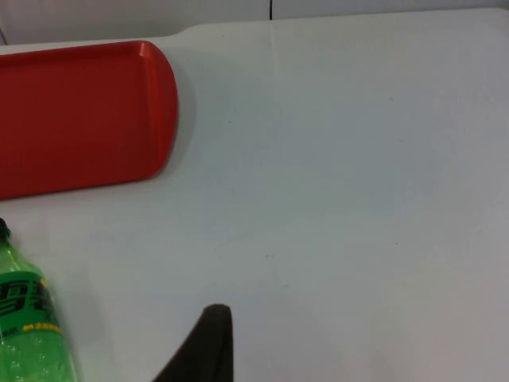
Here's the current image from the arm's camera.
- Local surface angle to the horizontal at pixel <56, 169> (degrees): 1
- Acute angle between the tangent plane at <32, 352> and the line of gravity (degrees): 60
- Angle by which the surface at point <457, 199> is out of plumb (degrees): 90
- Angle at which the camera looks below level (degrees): 49
